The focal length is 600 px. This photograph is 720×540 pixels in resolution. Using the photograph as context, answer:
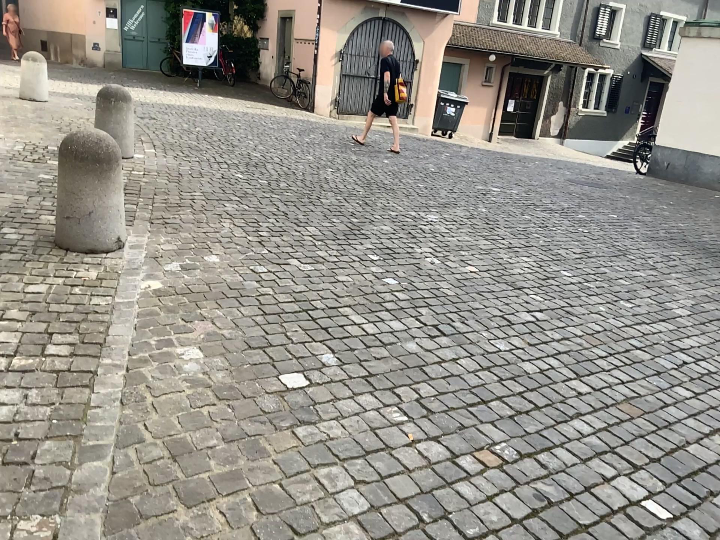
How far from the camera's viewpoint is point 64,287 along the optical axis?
304 centimetres

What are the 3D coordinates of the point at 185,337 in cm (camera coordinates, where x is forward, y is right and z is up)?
(270, -76, -30)

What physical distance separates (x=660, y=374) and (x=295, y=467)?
2221 millimetres

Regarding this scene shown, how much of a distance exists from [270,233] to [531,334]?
2.03m

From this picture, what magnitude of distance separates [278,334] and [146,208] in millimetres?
2263

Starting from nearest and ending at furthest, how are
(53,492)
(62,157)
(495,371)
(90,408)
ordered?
1. (53,492)
2. (90,408)
3. (495,371)
4. (62,157)

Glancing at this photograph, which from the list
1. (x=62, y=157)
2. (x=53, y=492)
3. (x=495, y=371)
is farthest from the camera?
(x=62, y=157)

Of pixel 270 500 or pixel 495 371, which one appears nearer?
pixel 270 500

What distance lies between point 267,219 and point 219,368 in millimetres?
2426

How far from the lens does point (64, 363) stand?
2369mm

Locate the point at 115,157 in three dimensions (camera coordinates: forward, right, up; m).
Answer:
(3.49, -1.39, 0.66)

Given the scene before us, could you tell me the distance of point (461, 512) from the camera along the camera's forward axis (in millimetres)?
1913

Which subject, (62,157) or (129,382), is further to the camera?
(62,157)

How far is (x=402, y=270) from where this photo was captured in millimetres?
4152

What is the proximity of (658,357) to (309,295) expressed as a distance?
80.1 inches

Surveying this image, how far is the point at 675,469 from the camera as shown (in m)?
2.38

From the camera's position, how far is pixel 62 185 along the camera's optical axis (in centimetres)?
342

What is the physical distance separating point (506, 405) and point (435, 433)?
1.52 feet

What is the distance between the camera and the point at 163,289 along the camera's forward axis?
10.5 ft

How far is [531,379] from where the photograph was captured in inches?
114

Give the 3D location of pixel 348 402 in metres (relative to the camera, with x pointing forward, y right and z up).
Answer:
(2.42, -0.02, -0.53)

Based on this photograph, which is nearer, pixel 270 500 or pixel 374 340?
pixel 270 500

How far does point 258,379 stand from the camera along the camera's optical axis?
2465mm
